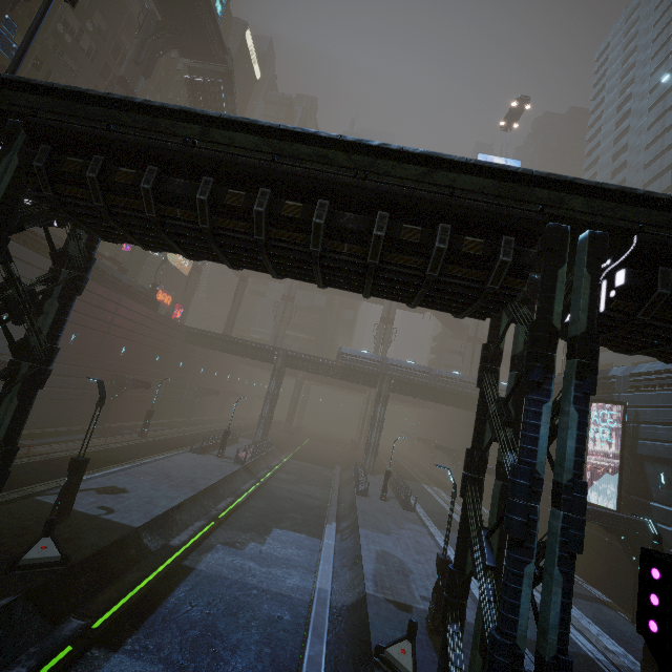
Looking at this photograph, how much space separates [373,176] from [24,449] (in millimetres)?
25714

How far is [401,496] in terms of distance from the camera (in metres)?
29.4

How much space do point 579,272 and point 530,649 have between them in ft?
46.3

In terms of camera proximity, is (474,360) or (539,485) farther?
(474,360)

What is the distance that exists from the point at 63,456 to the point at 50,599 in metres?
13.8

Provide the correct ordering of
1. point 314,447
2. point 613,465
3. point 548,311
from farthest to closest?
point 314,447
point 613,465
point 548,311

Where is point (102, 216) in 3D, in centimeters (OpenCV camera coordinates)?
(-612, -312, 880)

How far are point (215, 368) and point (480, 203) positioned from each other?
5432 cm

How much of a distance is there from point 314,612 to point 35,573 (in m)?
9.01

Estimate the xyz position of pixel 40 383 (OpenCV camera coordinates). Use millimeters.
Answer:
(-8721, 1410, 9914)

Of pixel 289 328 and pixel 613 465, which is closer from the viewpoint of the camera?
pixel 613 465

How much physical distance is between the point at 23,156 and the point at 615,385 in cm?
3104

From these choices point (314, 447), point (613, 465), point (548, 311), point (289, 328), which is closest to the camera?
point (548, 311)

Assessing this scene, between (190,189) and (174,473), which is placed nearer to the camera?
(190,189)

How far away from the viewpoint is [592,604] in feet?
59.0

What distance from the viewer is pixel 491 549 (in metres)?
7.29

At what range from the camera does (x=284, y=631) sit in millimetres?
11898

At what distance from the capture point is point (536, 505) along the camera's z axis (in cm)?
642

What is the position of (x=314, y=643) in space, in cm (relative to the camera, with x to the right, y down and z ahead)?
(-68, 973, 1064)

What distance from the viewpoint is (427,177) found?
7.25m

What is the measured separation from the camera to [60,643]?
8.48 metres

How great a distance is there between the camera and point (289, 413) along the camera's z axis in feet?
199

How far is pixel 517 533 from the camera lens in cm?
629
